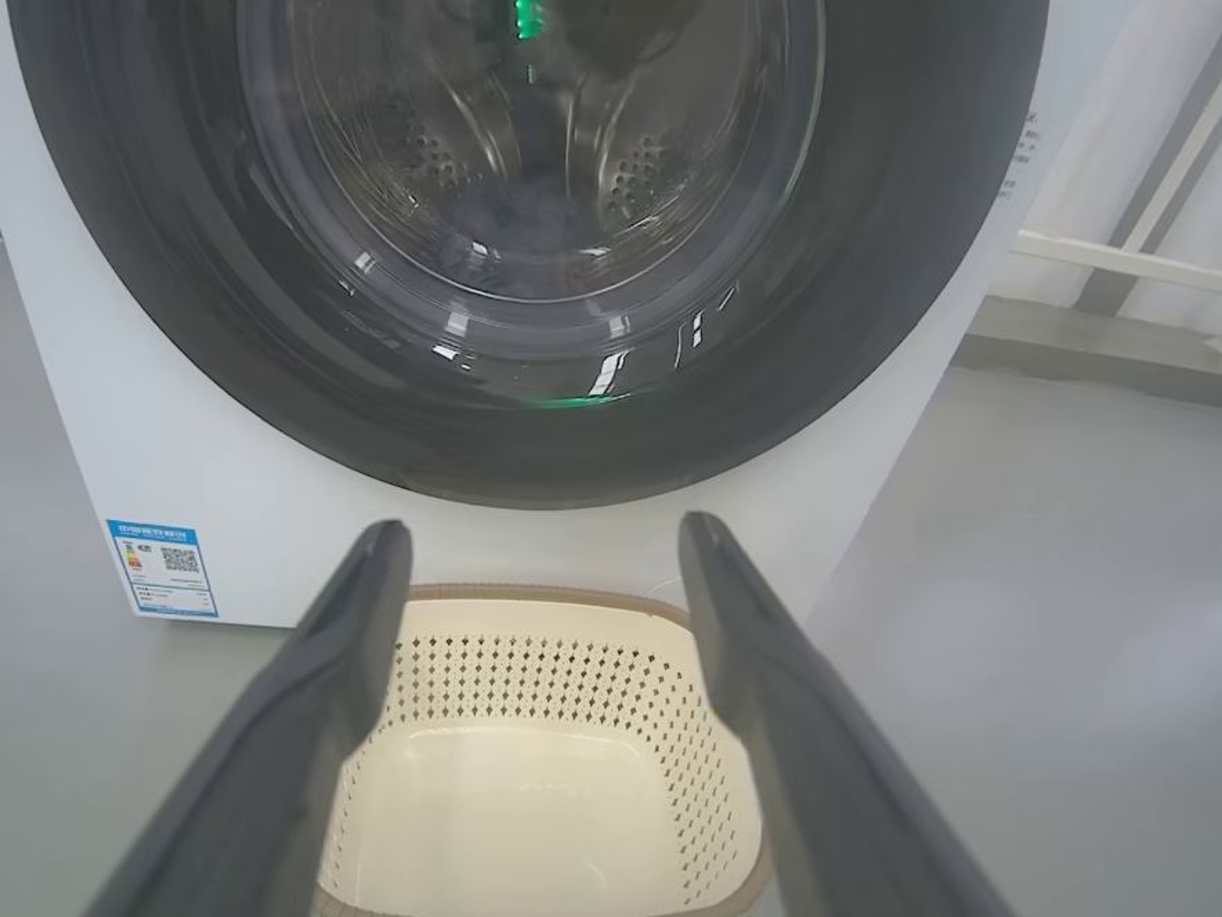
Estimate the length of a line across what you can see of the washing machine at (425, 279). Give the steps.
Physical span: about 55.9 cm
Endpoints: (17, 279), (989, 279)
Apparent span = 989 - 17 = 972 px
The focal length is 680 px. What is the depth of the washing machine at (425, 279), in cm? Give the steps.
Depth = focal length * physical span / apparent span = 680 * 55.9 / 972 = 39.1 cm
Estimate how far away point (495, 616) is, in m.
0.493
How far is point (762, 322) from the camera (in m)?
0.373
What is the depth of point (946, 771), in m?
0.552
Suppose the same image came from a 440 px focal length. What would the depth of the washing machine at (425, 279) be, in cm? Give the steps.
Depth = focal length * physical span / apparent span = 440 * 55.9 / 972 = 25.3 cm
